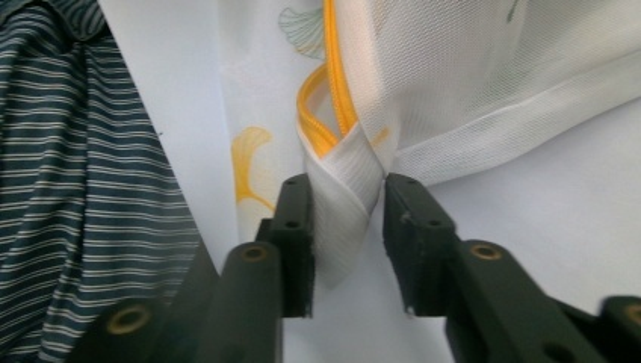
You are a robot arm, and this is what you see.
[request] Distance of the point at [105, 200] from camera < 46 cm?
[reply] yes
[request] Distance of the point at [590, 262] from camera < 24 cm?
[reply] yes
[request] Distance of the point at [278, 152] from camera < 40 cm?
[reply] yes
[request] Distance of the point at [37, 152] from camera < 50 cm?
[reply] yes
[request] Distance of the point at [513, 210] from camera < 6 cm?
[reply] no
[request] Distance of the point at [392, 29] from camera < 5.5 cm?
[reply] no
